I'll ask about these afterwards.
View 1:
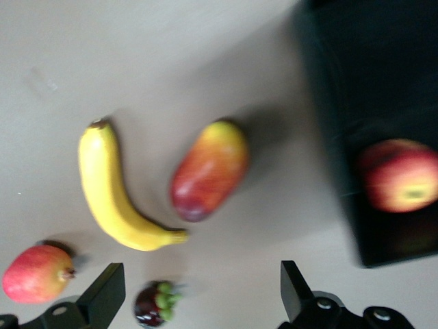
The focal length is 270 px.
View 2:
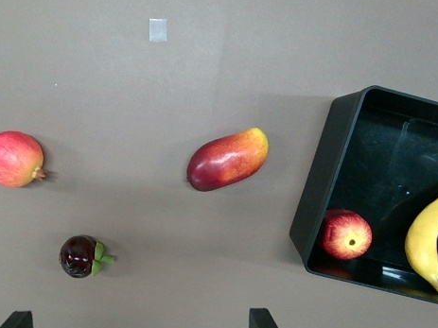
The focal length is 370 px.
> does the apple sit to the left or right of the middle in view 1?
right
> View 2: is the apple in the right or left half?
right
